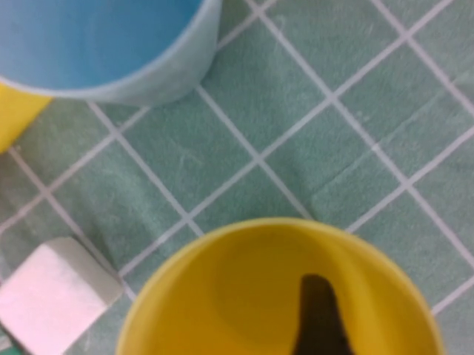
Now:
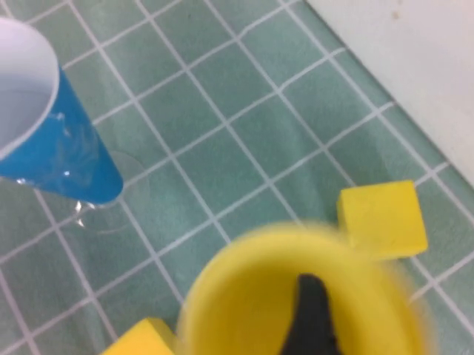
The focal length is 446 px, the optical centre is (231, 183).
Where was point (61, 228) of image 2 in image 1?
out of view
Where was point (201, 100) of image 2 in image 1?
out of view
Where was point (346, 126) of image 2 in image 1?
out of view
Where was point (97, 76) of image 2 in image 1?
out of view
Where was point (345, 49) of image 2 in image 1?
out of view
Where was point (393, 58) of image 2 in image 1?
out of view
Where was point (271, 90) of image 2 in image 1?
out of view
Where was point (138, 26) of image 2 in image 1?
out of view
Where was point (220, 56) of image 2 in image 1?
out of view
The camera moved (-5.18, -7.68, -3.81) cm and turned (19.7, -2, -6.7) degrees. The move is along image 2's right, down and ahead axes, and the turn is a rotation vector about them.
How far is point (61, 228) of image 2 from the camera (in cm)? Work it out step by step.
In image 1: out of view, so can't triangulate
Depth by eye ≈ 28.4 cm
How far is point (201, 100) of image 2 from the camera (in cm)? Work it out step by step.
In image 1: out of view, so can't triangulate
Depth by eye ≈ 30.8 cm
